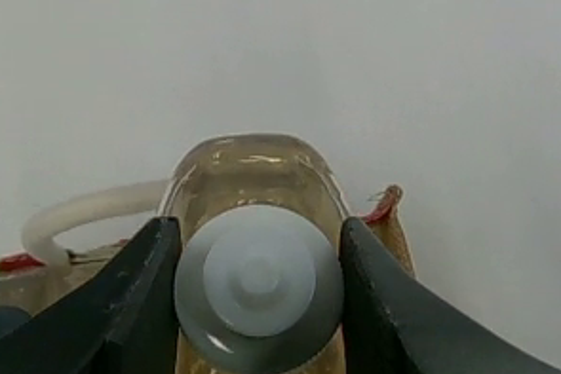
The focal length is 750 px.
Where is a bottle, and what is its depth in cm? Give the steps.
Location: (255, 221)
Edge pixels: (183, 333), (337, 330)
Apparent size = √((337 − 183)² + (333 − 330)²) = 154 px
Real size ≈ 2.7 cm
Distance from the camera = focal length × real size / apparent size = 750 × 2.7 / 154 = 13.1 cm
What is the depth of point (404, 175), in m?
0.521
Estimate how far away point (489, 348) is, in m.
0.084
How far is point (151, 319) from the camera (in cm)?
10.7
